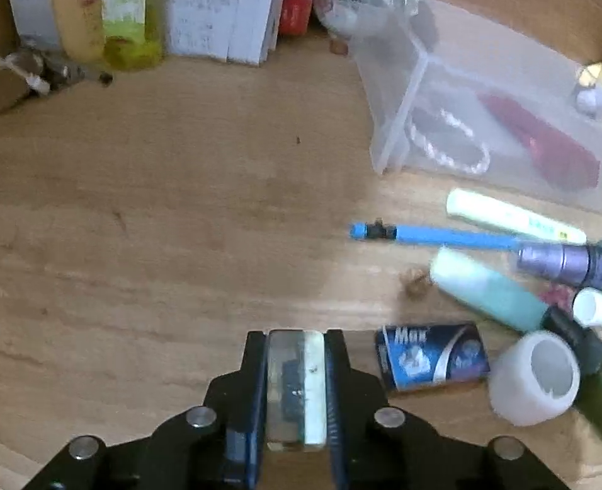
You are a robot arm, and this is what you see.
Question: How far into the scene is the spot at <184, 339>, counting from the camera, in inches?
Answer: 5.6 inches

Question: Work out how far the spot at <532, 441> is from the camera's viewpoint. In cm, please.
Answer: 13.5 centimetres

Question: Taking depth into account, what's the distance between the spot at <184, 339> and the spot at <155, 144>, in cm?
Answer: 12.1 centimetres

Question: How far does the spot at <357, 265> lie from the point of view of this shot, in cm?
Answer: 18.0 centimetres

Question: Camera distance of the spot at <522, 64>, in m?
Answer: 0.309 metres

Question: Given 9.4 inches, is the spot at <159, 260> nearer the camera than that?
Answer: yes

